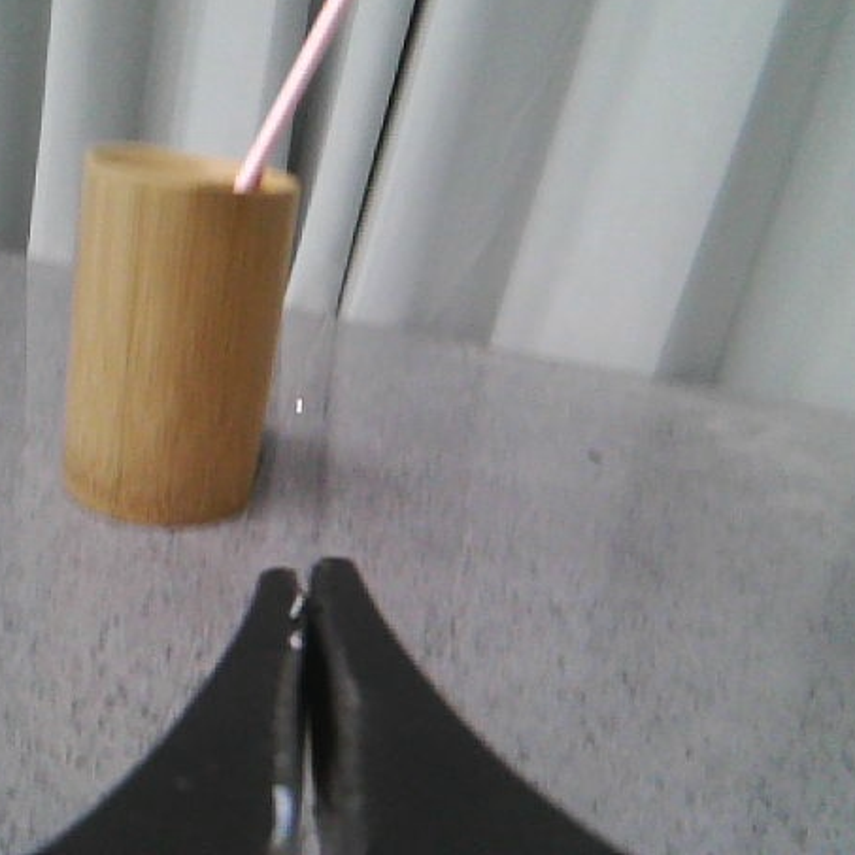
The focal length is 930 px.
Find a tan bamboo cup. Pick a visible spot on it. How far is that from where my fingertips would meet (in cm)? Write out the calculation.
Where the fingertips would meet: at (325, 635), depth ~ 11.7 cm
Tan bamboo cup: at (184, 259), depth ~ 31.6 cm
Ahead = object depth - fingertip depth = 31.6 - 11.7 = 19.9 cm
Right of the fingertips ~ -4.3 cm
Down from the fingertips ~ -7.3 cm
Straight-line distance = sqrt(ahead**2 + right**2 + down**2) = sqrt(19.9**2 + (-4.3)**2 + (-7.3)**2) = 21.6 cm
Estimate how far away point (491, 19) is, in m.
0.628
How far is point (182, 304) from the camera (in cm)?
32.1
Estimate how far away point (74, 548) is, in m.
0.330
